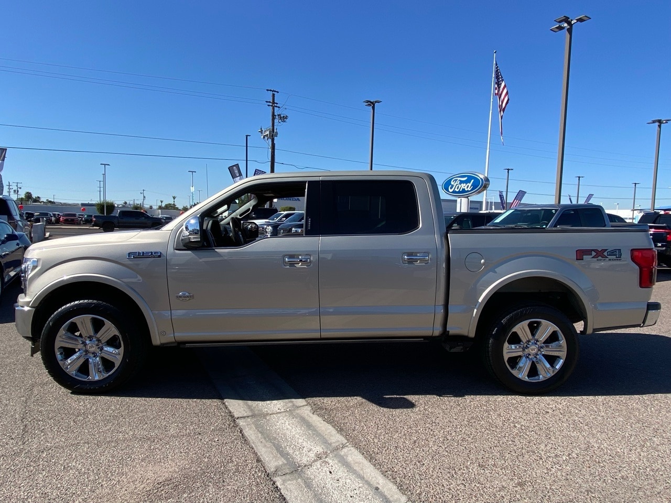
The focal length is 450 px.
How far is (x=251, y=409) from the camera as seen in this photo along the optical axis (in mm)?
3801

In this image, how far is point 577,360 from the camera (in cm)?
408

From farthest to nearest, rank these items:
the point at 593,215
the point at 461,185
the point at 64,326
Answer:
1. the point at 461,185
2. the point at 593,215
3. the point at 64,326

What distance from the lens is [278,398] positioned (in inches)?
158

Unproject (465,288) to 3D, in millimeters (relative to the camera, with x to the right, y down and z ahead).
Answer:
(1164, 336, 4035)

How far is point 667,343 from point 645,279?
2335 mm

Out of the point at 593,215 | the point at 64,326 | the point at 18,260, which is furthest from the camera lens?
the point at 593,215

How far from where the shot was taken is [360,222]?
13.5 ft

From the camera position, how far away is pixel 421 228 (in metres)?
4.07

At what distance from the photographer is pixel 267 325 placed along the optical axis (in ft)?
13.1

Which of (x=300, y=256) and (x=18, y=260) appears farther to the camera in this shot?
(x=18, y=260)

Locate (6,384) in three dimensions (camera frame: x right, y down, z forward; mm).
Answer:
(-3109, 1256, 4250)

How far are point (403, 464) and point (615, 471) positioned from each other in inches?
53.2

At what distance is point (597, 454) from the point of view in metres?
3.10

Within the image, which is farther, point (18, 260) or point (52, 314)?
point (18, 260)

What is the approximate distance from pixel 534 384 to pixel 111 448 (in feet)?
11.5

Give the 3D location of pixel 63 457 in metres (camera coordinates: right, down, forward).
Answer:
(-1.84, 1.40, 3.05)

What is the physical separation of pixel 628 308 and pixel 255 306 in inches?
134

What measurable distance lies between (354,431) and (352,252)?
146 cm

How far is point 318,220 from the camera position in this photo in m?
4.09

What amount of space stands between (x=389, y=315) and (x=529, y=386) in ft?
4.67

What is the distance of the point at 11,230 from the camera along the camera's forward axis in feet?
28.8

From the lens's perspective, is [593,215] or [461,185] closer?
[593,215]
